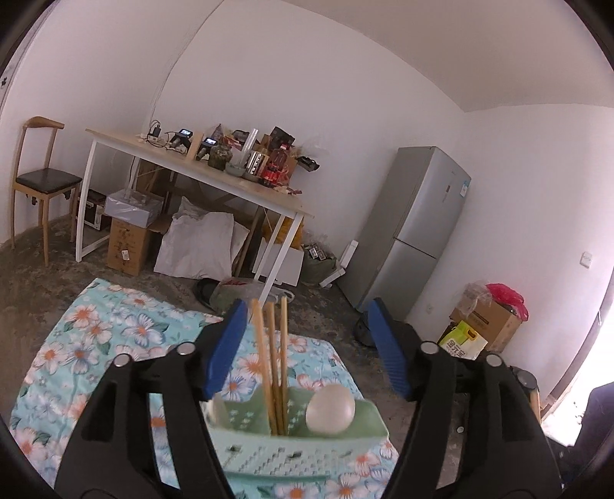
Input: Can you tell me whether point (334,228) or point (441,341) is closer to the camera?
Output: Point (441,341)
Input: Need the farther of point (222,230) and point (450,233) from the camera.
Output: Point (450,233)
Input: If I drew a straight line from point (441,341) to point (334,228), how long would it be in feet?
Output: 4.8 feet
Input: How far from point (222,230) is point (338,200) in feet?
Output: 4.0 feet
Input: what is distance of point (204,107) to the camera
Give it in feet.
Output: 5.9 feet
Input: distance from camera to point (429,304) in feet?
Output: 6.6 feet
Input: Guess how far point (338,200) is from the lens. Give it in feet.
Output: 7.4 feet
